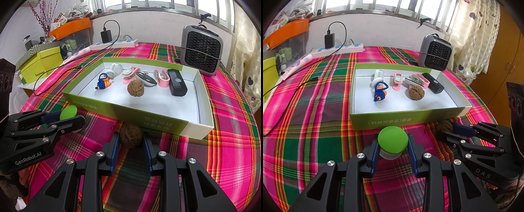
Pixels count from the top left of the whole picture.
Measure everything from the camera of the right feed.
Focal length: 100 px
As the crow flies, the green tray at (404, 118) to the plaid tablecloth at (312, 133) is 13.9 centimetres.
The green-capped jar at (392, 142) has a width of 3.2 centimetres.
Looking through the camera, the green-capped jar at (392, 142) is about 10.1 centimetres away.
